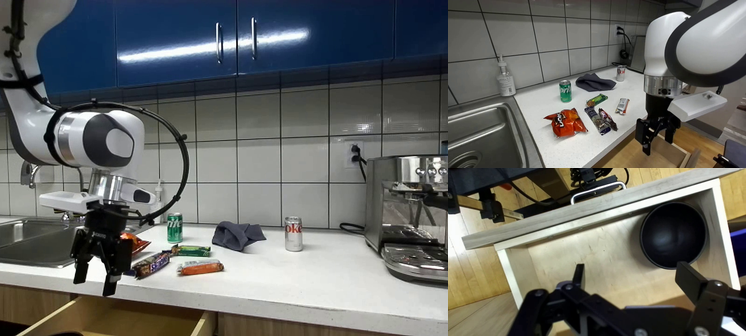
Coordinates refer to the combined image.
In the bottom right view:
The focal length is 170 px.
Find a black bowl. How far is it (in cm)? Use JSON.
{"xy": [674, 234], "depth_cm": 34.6}
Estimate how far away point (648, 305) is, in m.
0.38
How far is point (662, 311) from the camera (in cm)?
9.1
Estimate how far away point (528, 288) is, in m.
0.31
